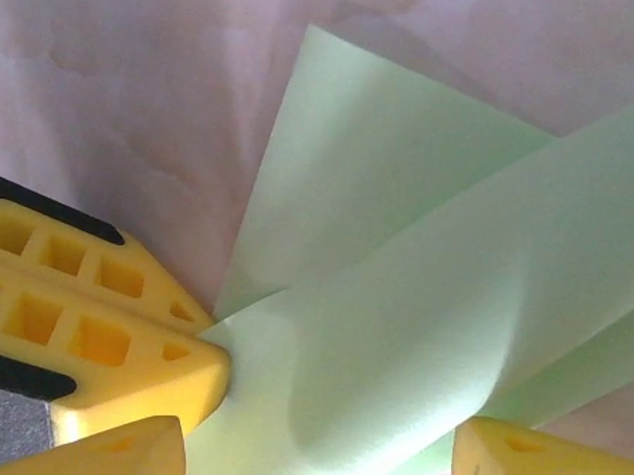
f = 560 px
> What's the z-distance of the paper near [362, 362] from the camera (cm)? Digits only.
9.4
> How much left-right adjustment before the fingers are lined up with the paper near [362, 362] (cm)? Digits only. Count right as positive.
0.7
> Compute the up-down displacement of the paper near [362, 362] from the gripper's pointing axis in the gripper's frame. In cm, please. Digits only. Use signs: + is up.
1.2
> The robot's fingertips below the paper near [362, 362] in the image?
yes
